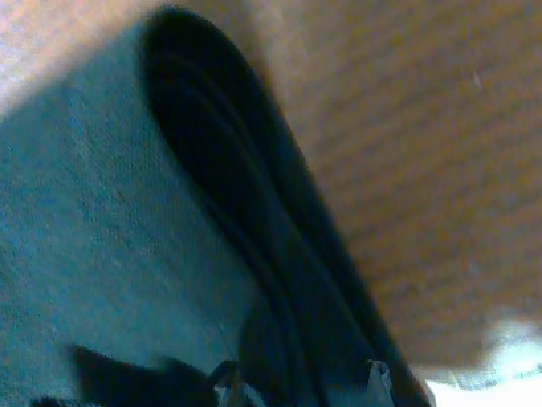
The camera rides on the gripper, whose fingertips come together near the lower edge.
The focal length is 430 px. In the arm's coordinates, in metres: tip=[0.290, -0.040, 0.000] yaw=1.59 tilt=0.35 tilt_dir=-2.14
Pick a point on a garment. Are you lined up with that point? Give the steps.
Garment: pixel (118, 264)
Going straight down, the gripper lands at: (307, 387)
Gap right in the image ≈ -0.041 m
Gap up in the image ≈ 0.028 m
Image right, in the arm's axes = (cos(yaw), sin(yaw)) = (cos(1.59), sin(1.59)) = (-0.019, 1.000)
Image up, in the arm's axes = (-sin(yaw), cos(yaw)) = (-1.000, -0.019)
Move = gap right * image right + gap up * image up = -0.041 * (-0.019, 1.000) + 0.028 * (-1.000, -0.019) = (-0.027, -0.042) m
Goal = tip + move = (0.290, -0.040) + (-0.027, -0.042) = (0.263, -0.082) m
Distance to move = sqrt((-0.027)^2 + (-0.042)^2) = 0.050 m
Lined up (within 0.02 m)? 0.050 >= 0.02, so no
